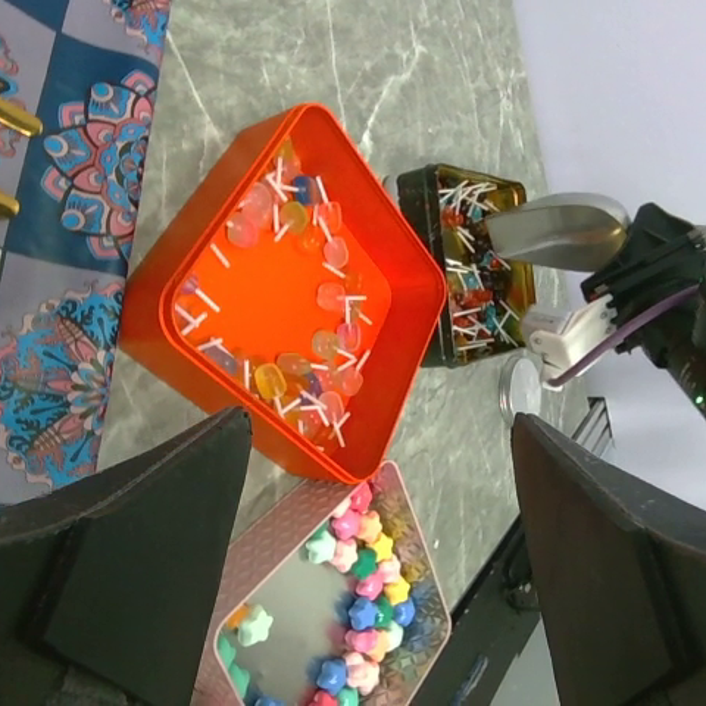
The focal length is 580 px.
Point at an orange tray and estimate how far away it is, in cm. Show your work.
Pixel: (265, 294)
Endpoints: (189, 202), (414, 374)
Apparent size = √((414 − 189)² + (374 − 202)²) = 283 px
Real size ≈ 19.3 cm
Depth = focal length × real size / apparent size = 580 × 19.3 / 283 = 39.6 cm
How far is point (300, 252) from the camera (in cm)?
40.8
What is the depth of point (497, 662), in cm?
60.7
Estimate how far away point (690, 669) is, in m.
0.06
